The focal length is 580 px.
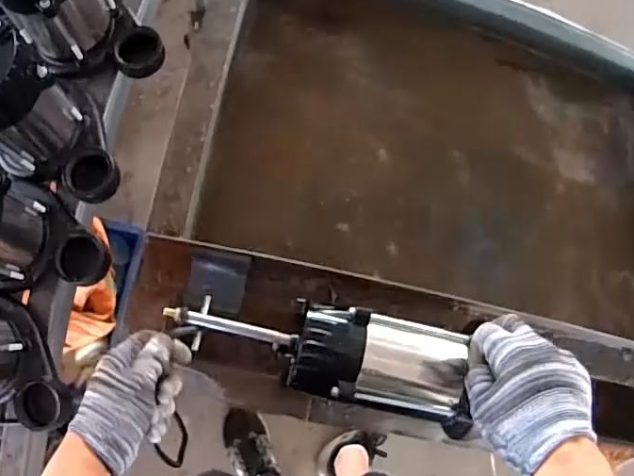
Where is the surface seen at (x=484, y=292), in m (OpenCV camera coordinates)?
(0.230, 0.068, 0.770)

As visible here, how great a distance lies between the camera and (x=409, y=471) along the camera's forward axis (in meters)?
1.32

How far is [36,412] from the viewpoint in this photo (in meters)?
0.53

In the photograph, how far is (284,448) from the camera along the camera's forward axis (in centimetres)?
129.8

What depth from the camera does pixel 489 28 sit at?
2.689 feet

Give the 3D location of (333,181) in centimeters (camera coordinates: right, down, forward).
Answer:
(2.1, -7.1, 73.0)

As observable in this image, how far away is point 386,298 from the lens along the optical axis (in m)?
0.61

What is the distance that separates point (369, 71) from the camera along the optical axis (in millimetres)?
779

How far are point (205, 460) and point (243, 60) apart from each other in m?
0.91

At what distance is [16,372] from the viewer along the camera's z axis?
50.8cm

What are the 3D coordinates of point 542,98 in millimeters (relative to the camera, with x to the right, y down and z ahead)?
(342, -220, 818)

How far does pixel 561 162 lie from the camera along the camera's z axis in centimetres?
80.7

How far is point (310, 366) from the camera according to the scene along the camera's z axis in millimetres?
511
